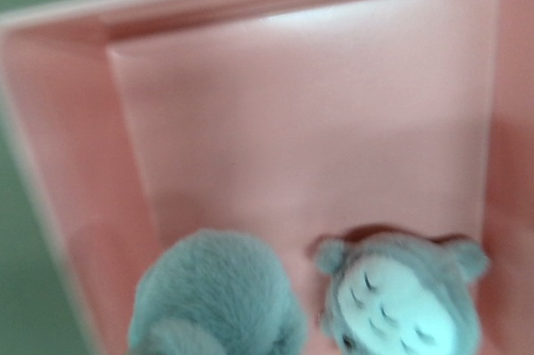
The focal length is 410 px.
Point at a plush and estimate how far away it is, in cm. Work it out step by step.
Position in the image: (401, 319)
Opposite edges: (324, 308), (478, 326)
Apparent size = sqrt((478 - 324)^2 + (326 - 308)^2) = 155 px
Actual size ≈ 8.7 cm
Depth = focal length * actual size / apparent size = 410 * 8.7 / 155 = 23.0 cm
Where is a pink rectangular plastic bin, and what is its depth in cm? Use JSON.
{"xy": [295, 101], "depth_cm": 25.0}
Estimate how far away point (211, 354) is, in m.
0.12
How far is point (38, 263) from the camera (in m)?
0.31
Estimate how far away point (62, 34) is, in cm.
18.9
